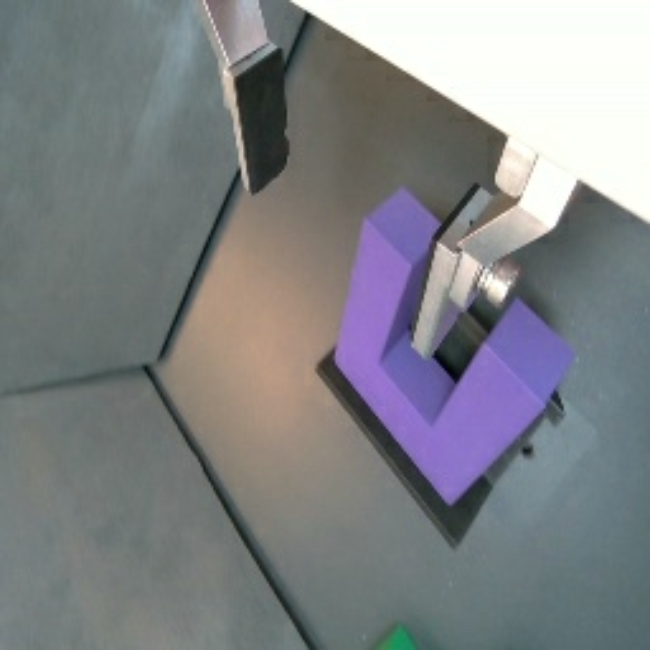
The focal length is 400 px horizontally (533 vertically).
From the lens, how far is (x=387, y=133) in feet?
0.926

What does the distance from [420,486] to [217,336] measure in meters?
0.207

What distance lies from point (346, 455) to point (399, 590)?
80 millimetres

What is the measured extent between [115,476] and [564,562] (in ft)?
1.159

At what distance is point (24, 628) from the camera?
30.6cm

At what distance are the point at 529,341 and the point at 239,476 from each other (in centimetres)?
26.1

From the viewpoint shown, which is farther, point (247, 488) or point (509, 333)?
point (247, 488)

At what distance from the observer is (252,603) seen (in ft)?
1.057

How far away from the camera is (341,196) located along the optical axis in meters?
0.300

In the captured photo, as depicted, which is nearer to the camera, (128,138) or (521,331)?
(521,331)

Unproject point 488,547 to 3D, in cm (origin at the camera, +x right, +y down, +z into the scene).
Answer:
(11.1, 10.8, 25.5)

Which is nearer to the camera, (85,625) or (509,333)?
(509,333)

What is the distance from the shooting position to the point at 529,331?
17.3cm

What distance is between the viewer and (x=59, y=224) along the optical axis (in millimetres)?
334

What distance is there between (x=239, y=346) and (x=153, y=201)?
118 mm

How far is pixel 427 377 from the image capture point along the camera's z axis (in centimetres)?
23.3

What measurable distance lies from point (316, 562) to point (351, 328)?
16.3 cm

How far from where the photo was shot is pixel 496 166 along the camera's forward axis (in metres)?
0.249

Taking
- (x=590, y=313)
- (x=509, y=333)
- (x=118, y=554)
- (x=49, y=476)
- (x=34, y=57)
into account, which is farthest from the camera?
(x=49, y=476)

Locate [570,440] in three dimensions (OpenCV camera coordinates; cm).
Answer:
(14.9, 5.2, 23.2)

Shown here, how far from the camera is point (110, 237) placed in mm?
343

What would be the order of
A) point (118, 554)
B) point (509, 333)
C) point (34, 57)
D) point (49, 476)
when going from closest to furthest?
point (509, 333), point (34, 57), point (118, 554), point (49, 476)

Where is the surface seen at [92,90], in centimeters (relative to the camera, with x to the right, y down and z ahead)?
(-17.4, -13.6, 30.3)
